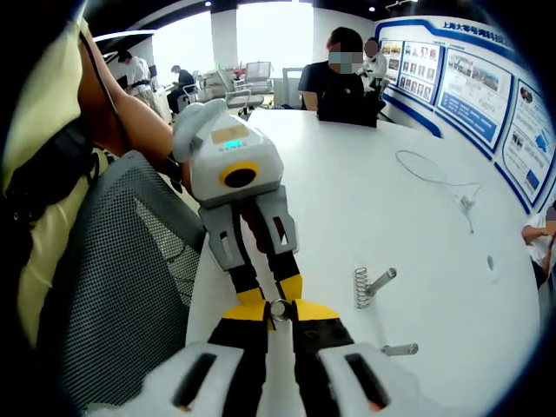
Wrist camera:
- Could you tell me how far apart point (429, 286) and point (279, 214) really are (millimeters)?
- About 248 millimeters apart.
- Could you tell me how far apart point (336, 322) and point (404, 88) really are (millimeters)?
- About 3794 millimeters apart.
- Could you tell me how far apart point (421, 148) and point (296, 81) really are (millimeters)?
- About 1047 millimeters apart.
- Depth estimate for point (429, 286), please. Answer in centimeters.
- 19.0 centimeters from the camera.
